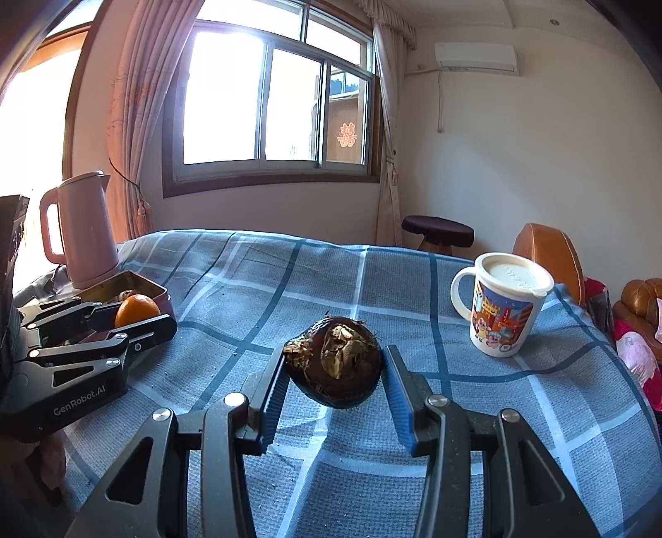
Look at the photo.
Check whether the distance from the camera to the spot at <214, 102> is below 2 metres. (yes/no)
Yes
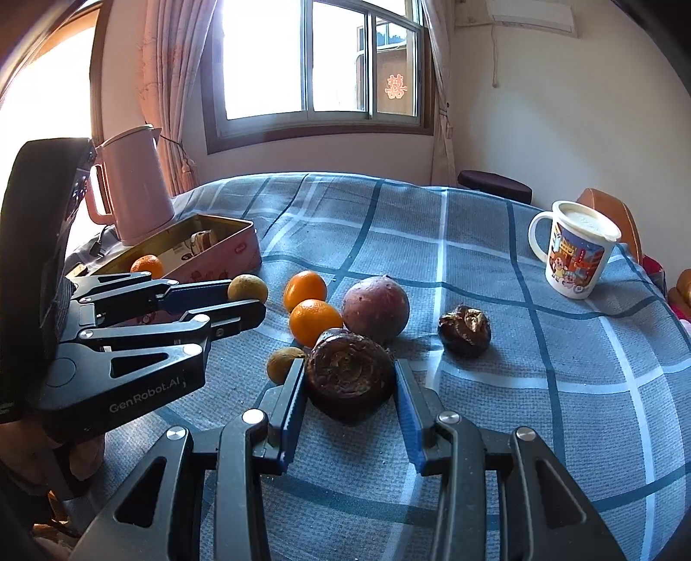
Check whether the distance from the camera to the spot at <258, 224> is below 0.2 metres. (yes/no)
No
